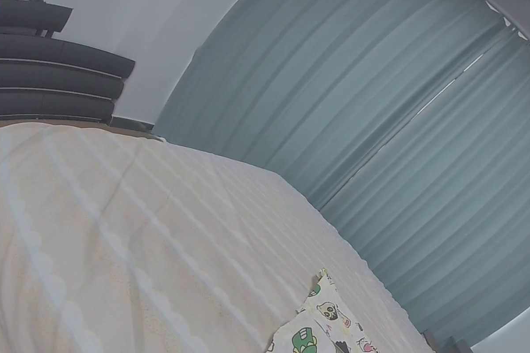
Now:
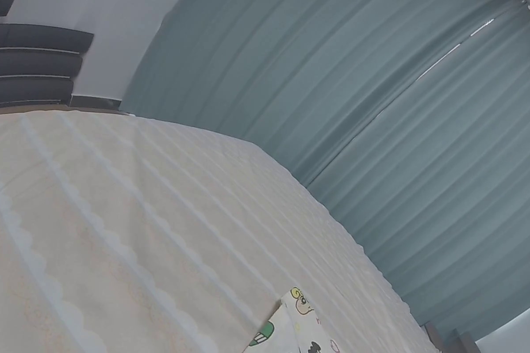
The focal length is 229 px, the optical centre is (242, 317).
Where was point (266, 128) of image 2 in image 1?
[285, 159]
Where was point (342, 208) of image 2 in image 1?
[349, 229]
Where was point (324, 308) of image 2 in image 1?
[342, 294]
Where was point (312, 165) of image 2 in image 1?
[324, 192]
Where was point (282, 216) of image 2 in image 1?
[308, 233]
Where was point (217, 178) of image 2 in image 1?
[267, 205]
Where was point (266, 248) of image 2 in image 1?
[305, 253]
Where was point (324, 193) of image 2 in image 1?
[334, 216]
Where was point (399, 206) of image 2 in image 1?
[398, 227]
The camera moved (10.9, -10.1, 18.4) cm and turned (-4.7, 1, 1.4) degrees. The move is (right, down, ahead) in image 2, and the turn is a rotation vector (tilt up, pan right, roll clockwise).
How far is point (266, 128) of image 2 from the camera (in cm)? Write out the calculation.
In image 1: (285, 159)
Lens distortion: too large to triangulate
Depth by eye ≈ 112.8 cm
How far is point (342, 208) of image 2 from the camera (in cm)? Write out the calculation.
In image 1: (349, 229)
Lens distortion: too large to triangulate
Depth by eye ≈ 123.0 cm
